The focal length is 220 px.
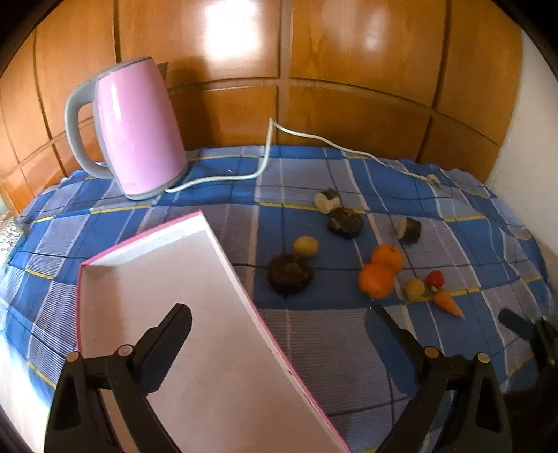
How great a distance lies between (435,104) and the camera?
0.34m

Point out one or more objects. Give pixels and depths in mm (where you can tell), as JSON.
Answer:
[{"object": "plug", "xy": [433, 179], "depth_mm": 374}, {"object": "red tomato", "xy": [435, 278], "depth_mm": 210}, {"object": "pink-edged white tray", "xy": [195, 313]}, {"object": "pink kettle", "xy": [140, 129], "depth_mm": 242}, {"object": "carrot", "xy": [449, 303], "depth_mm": 190}]

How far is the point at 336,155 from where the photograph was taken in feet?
1.34

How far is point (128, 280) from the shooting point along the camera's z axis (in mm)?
210

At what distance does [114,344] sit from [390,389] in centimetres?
27.7

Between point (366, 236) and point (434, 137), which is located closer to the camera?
point (366, 236)

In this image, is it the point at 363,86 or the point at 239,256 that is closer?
the point at 239,256

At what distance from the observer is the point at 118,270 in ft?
0.71

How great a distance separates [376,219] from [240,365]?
0.892 ft

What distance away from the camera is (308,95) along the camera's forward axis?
0.38 metres

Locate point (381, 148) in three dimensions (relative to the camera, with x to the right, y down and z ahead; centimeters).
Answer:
(26.4, -23.7, 45.9)

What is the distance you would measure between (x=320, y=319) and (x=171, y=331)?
0.496ft

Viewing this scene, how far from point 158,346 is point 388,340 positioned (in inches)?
3.77

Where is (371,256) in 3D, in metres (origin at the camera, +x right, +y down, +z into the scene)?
(0.121, 0.018, 0.257)

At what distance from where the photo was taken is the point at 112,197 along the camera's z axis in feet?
1.09

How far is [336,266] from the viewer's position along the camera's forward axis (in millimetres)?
244

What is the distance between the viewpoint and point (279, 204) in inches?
12.17

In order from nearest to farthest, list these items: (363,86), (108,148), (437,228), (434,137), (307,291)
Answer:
(307,291)
(108,148)
(437,228)
(363,86)
(434,137)
